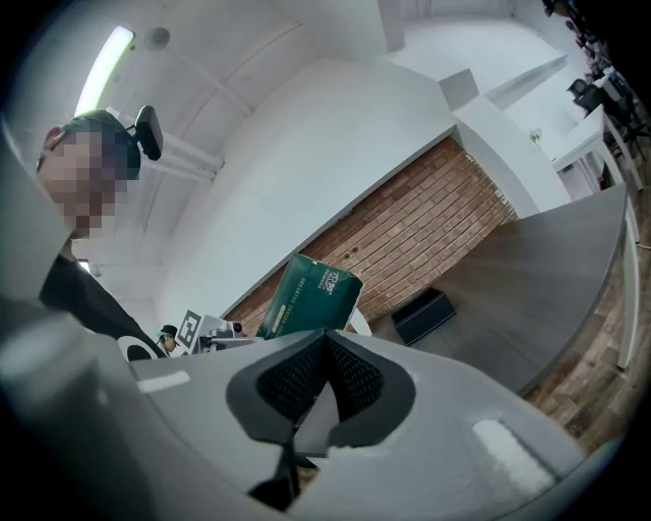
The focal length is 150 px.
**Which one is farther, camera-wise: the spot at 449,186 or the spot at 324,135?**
the spot at 324,135

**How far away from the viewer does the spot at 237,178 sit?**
120.6 cm

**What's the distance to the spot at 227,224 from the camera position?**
123.2 cm

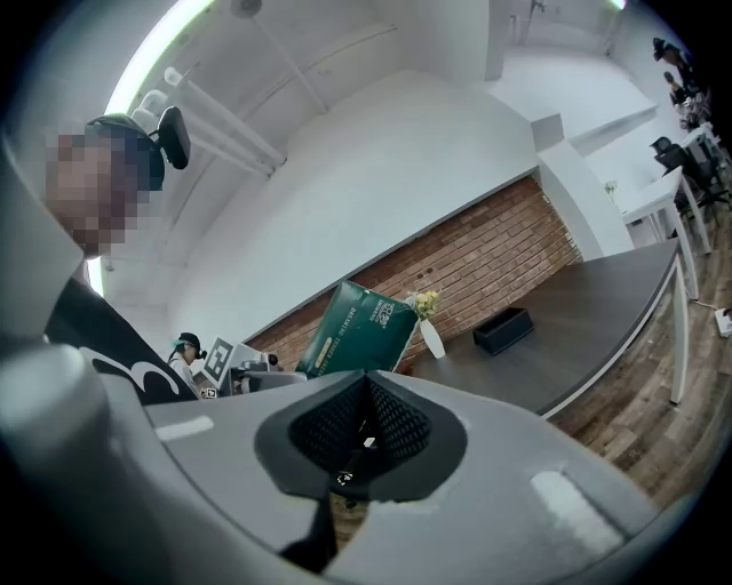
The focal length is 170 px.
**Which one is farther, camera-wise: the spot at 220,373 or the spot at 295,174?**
the spot at 295,174

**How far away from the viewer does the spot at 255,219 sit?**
139.6 cm

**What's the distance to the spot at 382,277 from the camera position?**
114.5 cm

